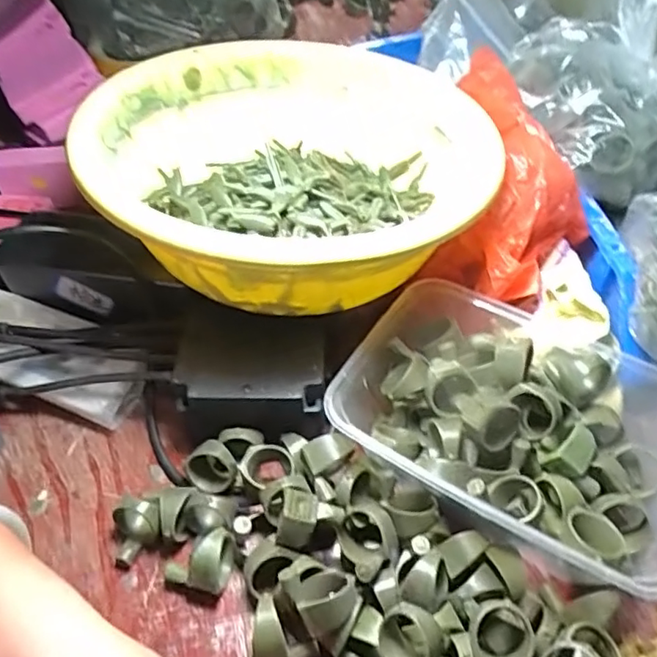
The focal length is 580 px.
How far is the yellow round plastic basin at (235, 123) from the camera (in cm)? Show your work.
Opposite edges: (71, 177), (504, 177)
Actual size ≈ 25.9 cm
Apparent size = 504 - 71 = 433 px
Depth = focal length · actual size / apparent size = 580 · 25.9 / 433 = 34.7 cm
